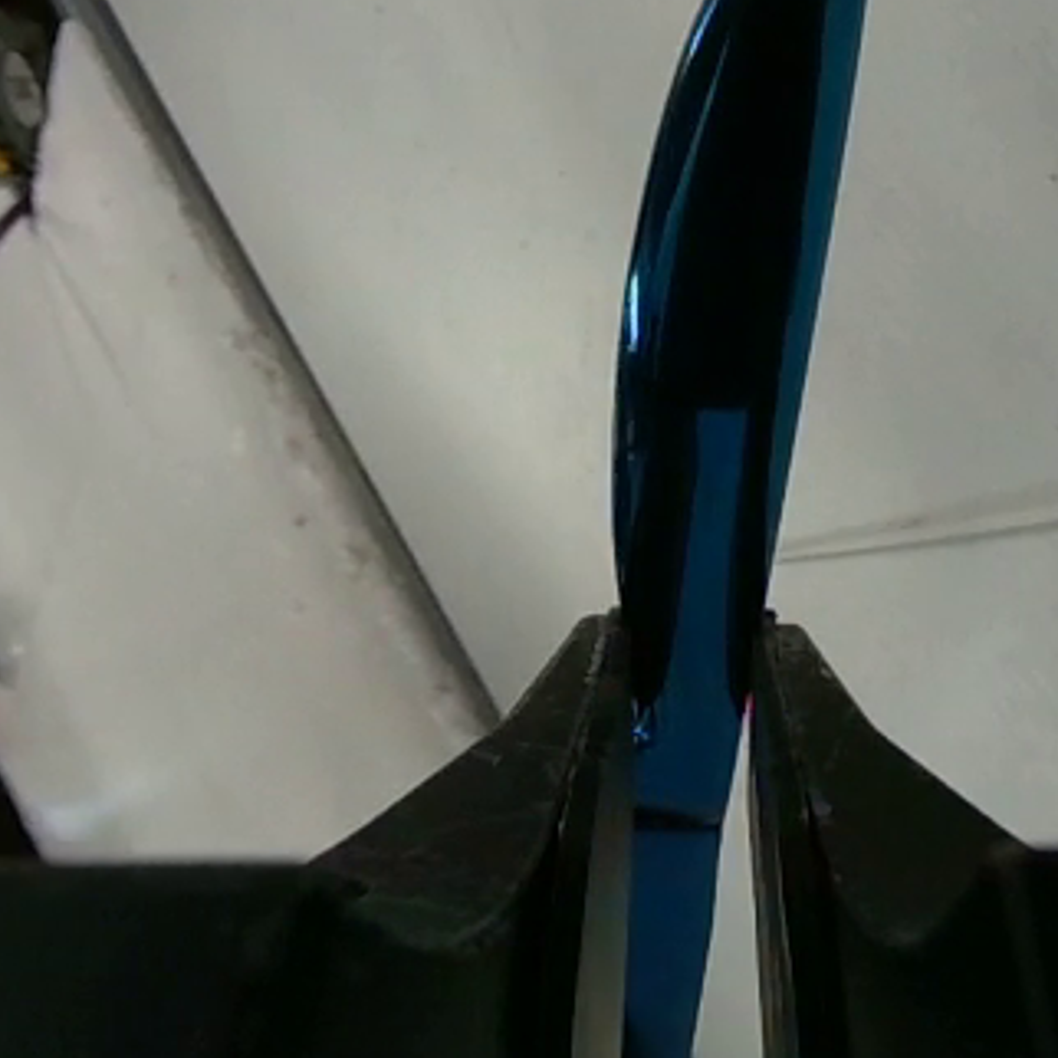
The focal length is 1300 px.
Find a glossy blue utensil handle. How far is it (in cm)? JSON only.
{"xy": [721, 300], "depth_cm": 11.2}
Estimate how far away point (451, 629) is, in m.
0.414
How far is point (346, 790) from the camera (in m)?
0.486
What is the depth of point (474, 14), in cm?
31.5
